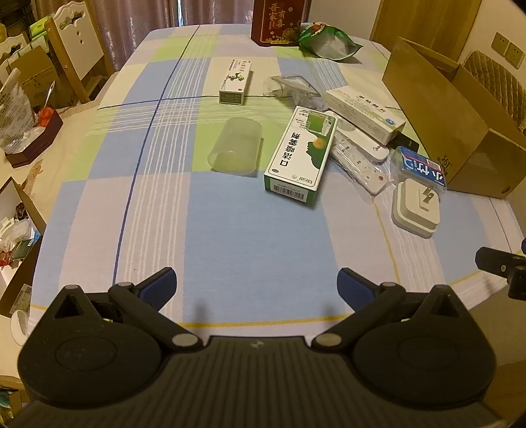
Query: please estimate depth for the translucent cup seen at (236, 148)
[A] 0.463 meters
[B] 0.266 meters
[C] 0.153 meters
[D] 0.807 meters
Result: B
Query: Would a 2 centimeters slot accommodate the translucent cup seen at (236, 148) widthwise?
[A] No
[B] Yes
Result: A
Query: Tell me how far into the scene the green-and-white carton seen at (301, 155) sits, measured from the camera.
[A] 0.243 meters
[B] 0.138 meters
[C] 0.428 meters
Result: A
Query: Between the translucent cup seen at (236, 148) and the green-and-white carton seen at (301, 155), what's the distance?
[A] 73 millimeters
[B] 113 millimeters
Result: A
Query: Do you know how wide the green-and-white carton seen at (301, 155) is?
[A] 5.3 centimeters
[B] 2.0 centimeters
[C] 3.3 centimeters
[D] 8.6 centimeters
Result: A
